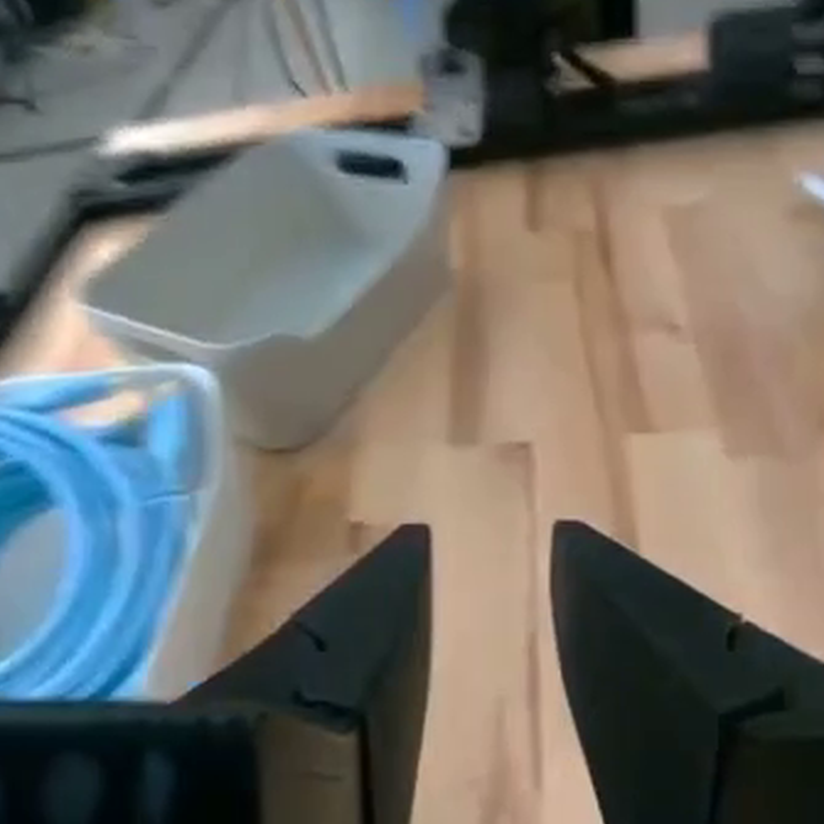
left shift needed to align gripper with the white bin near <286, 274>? yes
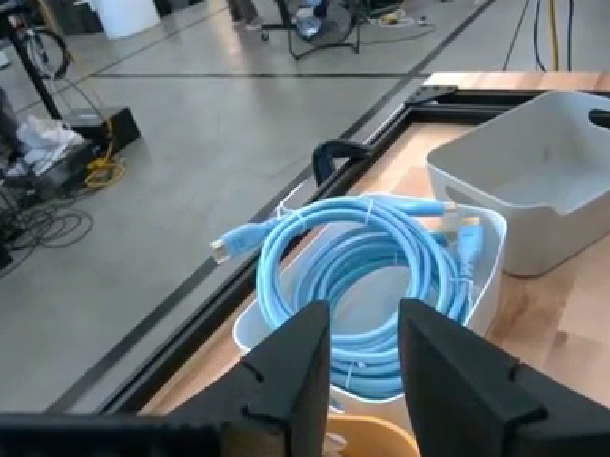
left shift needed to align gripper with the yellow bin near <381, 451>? no
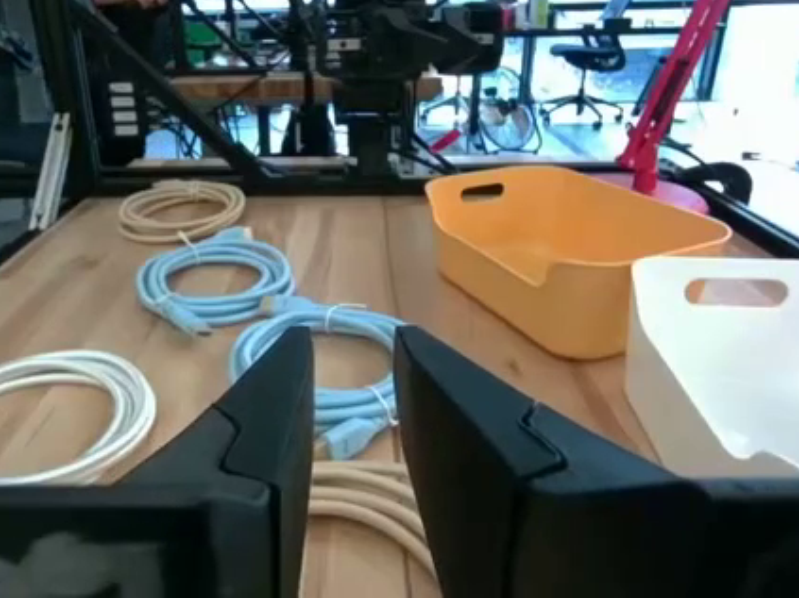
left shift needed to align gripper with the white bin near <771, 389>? no
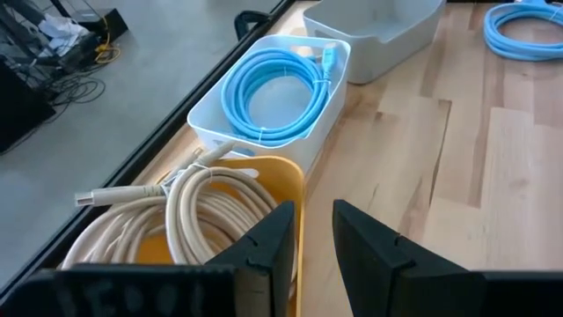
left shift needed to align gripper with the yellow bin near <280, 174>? yes
